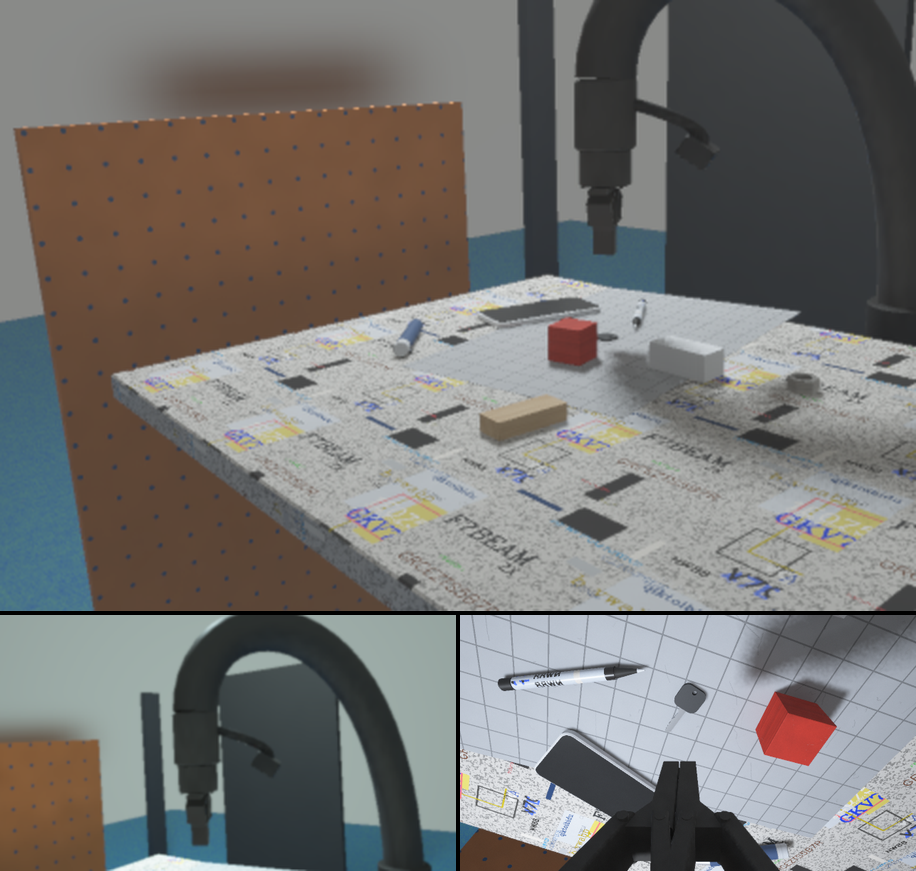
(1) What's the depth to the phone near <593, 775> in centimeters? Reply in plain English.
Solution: Around 27.0 cm.
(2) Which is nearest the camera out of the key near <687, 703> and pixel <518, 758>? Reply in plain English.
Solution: Going with the key near <687, 703>.
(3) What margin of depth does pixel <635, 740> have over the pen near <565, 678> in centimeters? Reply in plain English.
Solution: Just about 4.5 cm.
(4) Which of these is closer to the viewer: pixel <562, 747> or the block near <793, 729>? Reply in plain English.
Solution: The closer one is the block near <793, 729>.
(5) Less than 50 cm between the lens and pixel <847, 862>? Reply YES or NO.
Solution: YES.
